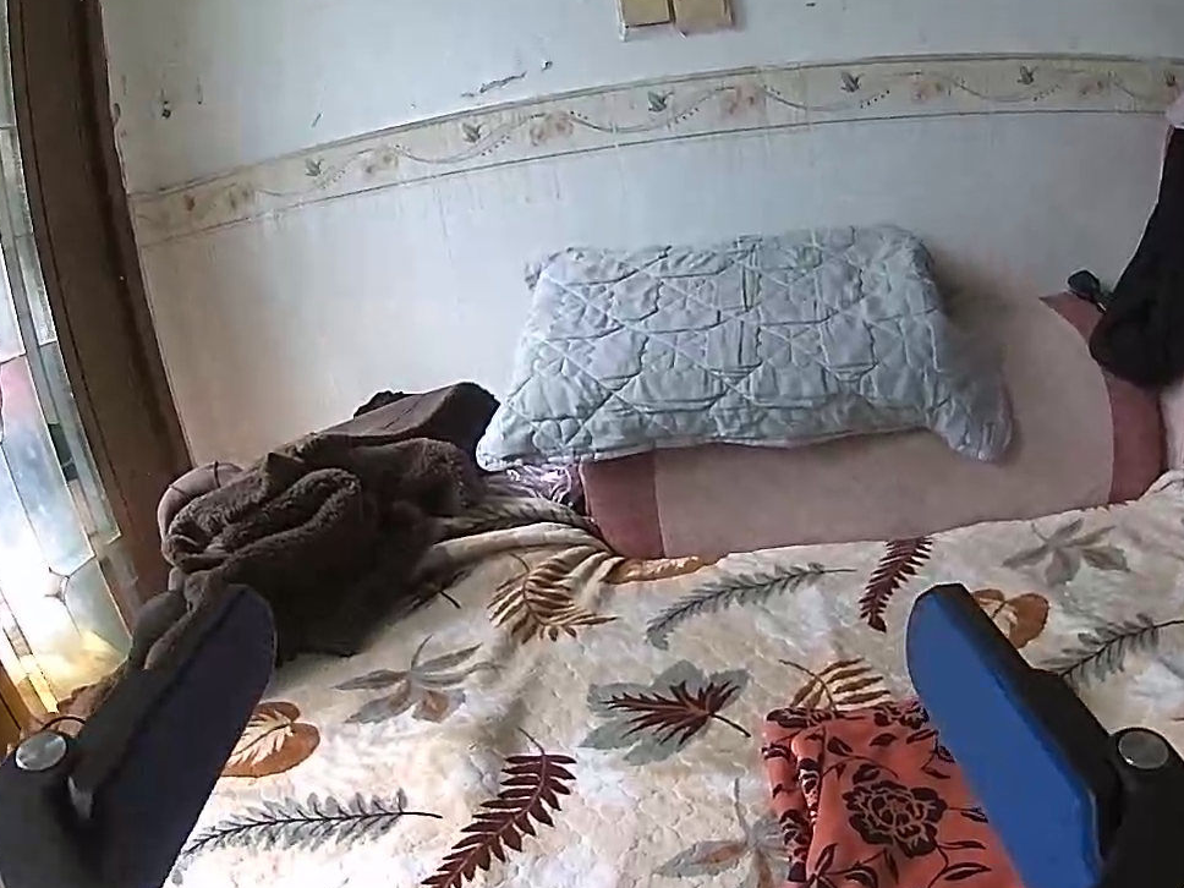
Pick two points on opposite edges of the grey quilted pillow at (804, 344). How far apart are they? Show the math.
True size ≈ 56.5 cm
Endpoints: (517, 349), (964, 342)
Size in pixels = sqrt((964 - 517)^2 + (349 - 342)^2) = 447 px
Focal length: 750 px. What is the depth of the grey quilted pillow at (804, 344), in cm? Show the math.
Distance = focal length * true size / size in pixels = 750 * 56.5 / 447 = 94.8 cm
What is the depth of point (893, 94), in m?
1.031
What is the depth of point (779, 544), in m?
0.915
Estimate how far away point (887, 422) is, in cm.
84.3
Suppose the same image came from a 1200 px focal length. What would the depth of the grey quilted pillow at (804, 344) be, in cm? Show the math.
Distance = focal length * true size / size in pixels = 1200 * 56.5 / 447 = 151.7 cm
